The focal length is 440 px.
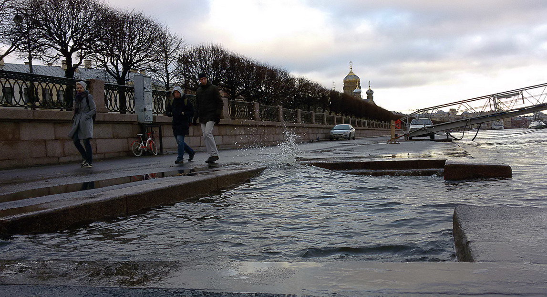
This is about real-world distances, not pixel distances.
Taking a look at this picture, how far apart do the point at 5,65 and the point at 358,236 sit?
53542 mm

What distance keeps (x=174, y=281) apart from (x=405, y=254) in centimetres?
172

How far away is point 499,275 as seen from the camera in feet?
6.46

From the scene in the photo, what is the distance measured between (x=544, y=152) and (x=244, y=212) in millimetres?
11375

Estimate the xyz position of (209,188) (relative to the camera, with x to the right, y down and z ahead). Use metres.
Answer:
(-0.89, 0.56, 6.09)

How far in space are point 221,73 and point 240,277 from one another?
34.7m

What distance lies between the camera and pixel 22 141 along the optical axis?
11.1 m

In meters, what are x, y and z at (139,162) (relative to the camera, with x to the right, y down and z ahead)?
(-3.48, 0.36, 11.34)

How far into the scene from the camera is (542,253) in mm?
2301

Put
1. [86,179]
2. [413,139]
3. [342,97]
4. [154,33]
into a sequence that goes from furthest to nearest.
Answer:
[342,97] > [154,33] > [413,139] > [86,179]

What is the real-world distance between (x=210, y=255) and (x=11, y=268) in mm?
1223

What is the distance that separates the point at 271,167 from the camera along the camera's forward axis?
8.41 meters

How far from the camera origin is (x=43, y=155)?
38.1ft

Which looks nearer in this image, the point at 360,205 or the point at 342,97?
the point at 360,205

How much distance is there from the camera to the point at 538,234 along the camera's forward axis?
2.62 metres

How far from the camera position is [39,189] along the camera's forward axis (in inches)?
229

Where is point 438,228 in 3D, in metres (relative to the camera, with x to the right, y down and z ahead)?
(1.42, 0.69, 3.76)

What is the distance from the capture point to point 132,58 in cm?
3406

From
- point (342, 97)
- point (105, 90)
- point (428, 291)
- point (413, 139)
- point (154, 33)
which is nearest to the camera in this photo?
point (428, 291)

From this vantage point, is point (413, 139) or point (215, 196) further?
point (413, 139)

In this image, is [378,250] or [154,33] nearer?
[378,250]

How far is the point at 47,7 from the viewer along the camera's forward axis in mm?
27812

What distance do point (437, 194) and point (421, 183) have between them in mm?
1230
